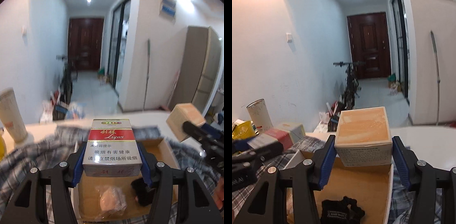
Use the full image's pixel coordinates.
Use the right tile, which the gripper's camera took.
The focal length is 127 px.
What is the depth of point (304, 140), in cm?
39.4
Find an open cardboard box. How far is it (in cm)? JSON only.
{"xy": [359, 180], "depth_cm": 23.9}
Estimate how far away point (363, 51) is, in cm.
369.9
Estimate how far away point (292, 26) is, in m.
1.008
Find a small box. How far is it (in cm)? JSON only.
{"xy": [363, 135], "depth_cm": 10.7}
